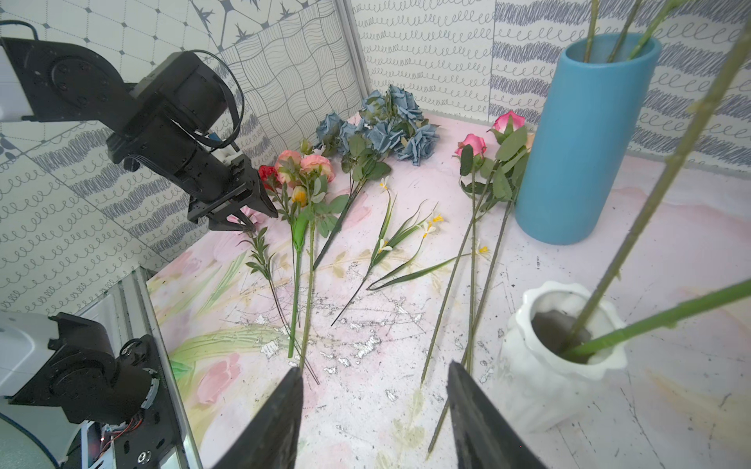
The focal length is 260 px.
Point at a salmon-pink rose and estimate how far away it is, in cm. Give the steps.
Position in the image: (314, 162)
Opposite edges: (302, 160), (333, 171)
Size in pixels = √((333 − 302)² + (171 − 160)²) = 33 px
Physical size ≈ 6.8 cm
Depth = focal length × physical size ÷ size in pixels = 260 × 6.8 ÷ 33 = 53.6 cm
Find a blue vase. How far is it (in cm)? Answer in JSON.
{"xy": [598, 92], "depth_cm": 23.0}
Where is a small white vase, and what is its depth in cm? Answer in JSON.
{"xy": [543, 388], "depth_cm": 15.2}
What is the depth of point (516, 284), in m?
0.346
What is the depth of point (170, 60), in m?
0.286
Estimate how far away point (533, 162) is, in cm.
32.0
